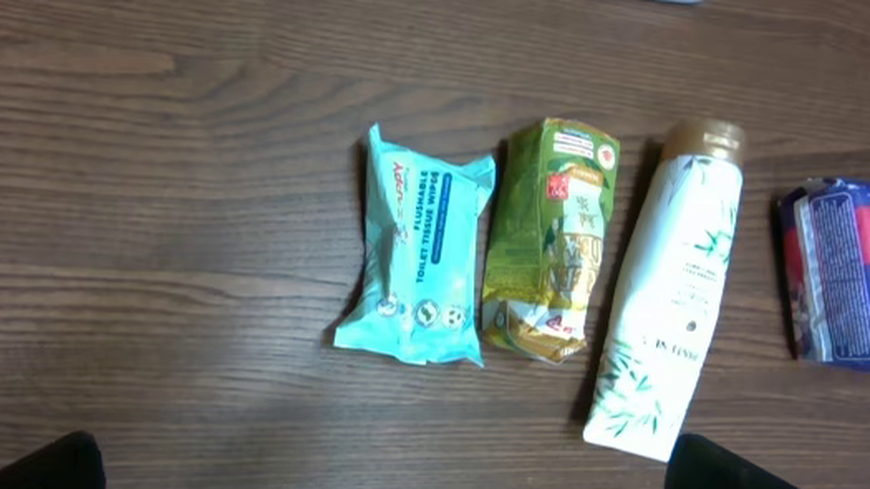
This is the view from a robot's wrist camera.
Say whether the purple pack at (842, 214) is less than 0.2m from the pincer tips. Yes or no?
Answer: no
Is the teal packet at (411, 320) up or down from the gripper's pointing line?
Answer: It's down.
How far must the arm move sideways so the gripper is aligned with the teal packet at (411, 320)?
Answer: From here, 20mm to the right.
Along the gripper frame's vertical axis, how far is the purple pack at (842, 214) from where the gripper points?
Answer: The gripper should go 48mm down.
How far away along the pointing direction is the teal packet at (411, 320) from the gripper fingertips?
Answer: 173mm more.
